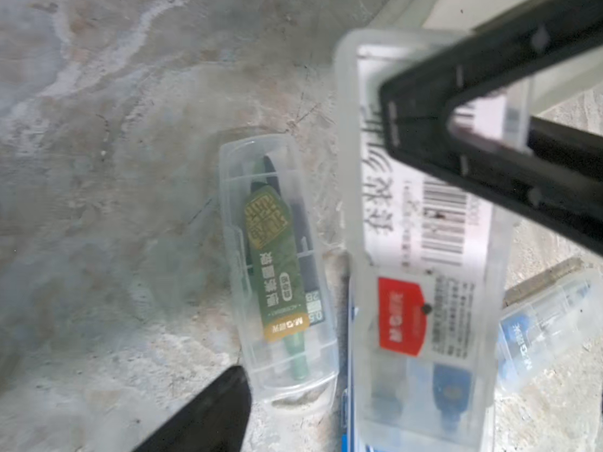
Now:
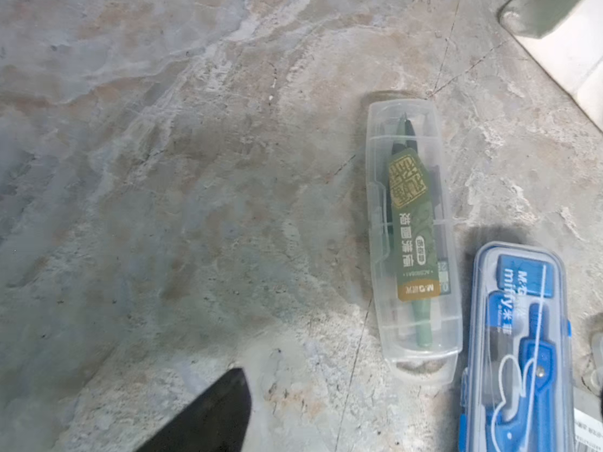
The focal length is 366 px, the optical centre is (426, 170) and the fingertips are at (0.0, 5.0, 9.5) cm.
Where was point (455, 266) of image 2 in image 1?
[327, 293]
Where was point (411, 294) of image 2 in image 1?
[279, 332]
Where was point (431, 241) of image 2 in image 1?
[296, 275]
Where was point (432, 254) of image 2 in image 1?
[298, 288]
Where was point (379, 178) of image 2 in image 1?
[235, 221]
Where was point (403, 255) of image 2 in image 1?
[267, 294]
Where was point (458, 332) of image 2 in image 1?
[334, 357]
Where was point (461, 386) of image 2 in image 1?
[342, 408]
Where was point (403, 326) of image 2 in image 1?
[278, 363]
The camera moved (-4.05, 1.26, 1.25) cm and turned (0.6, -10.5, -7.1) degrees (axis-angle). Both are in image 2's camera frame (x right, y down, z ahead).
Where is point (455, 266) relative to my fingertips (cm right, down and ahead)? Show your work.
Same point in image 1: (327, 293)
Lens distortion: small
With the camera's turn undone = (327, 293) rotated by (-0.6, 10.5, 7.1) degrees = (382, 284)
Shift in x = 382 - 455 = -73 px
Pixels from centre = 382 - 426 = -44 px
Depth = (focal length * move right - pixels from centre * move ahead) / shift = (366 * (-4.05) - (-44) * 1.25) / (-73) = (-1482.3 - (-55)) / (-73) = -1427.3 / (-73) = 19.6 cm
Right of the camera: about 1.5 cm
Down from the camera: about 4.8 cm
From the fingertips = (right, down, depth) - fingertips = (1.5, 4.8, 19.6) - (0.0, 5.0, 9.5) = (1.5, -0.2, 10.1) cm
Would closing now pinch that exact spot? no
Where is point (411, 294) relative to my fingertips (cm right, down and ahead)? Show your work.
Same point in image 1: (279, 332)
Lens distortion: small
With the camera's turn undone = (279, 332) rotated by (-0.6, 10.5, 7.1) degrees = (334, 313)
Shift in x = 334 - 411 = -77 px
Pixels from centre = 334 - 426 = -92 px
Depth = (focal length * move right - pixels from centre * move ahead) / shift = (366 * (-4.05) - (-92) * 1.25) / (-77) = (-1482.3 - (-115)) / (-77) = -1367.3 / (-77) = 17.8 cm
Right of the camera: about -0.7 cm
Down from the camera: about 5.6 cm
From the fingertips = (right, down, depth) - fingertips = (-0.7, 5.6, 17.8) - (0.0, 5.0, 9.5) = (-0.7, 0.6, 8.3) cm
Would closing now pinch that exact spot? no
